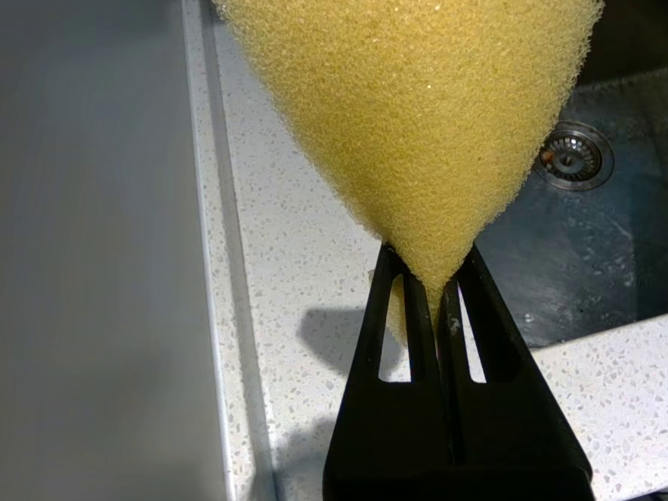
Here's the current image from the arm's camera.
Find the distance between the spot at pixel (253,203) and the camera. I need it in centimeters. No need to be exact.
40 cm.
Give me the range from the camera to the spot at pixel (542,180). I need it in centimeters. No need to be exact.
63 cm.
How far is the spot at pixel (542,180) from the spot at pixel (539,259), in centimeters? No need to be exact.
12 cm.
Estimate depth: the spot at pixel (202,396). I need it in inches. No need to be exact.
11 in.
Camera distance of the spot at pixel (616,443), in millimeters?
284 mm.
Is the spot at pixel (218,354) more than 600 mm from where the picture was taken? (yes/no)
No.
